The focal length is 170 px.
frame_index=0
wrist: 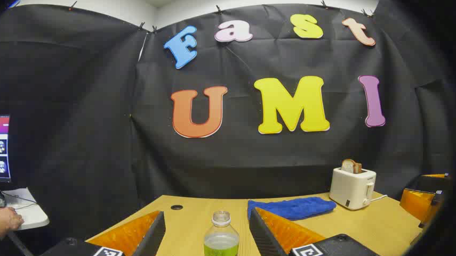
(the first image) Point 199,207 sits 0.556 m from the camera.
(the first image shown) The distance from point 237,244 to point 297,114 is 0.598 m.
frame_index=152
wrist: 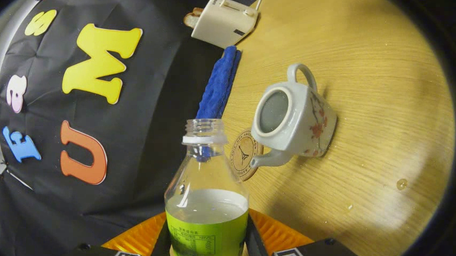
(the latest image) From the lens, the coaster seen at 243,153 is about 0.235 m away.
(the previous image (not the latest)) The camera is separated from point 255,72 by 0.702 m.
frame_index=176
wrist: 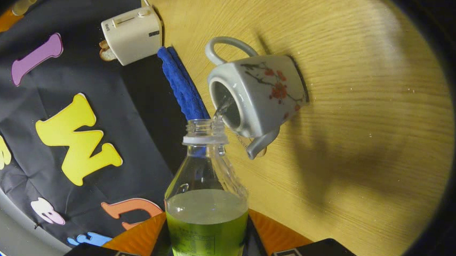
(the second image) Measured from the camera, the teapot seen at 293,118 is 0.098 m away.
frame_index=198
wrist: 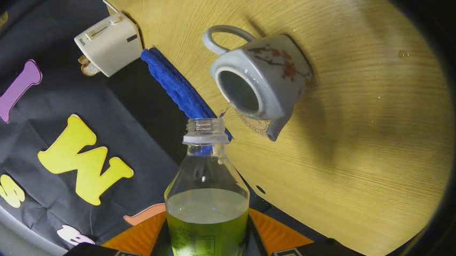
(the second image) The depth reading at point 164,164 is 0.570 m.
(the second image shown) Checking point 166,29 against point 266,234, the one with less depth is point 266,234.
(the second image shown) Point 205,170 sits 0.101 m from the camera.
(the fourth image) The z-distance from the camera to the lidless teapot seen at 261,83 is 0.091 m.
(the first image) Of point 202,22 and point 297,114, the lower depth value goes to point 297,114.
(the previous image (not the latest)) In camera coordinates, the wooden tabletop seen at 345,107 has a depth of 0.094 m.
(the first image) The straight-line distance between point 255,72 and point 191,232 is 0.711 m.
